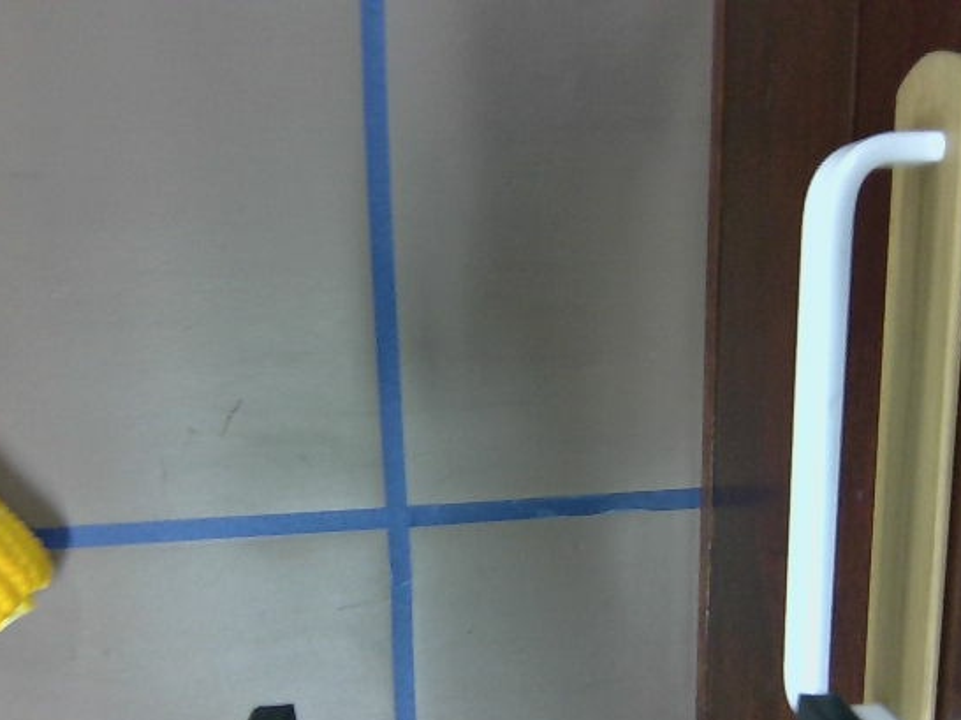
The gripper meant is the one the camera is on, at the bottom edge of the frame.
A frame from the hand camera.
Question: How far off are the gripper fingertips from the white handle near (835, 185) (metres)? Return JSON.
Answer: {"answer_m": 0.149}

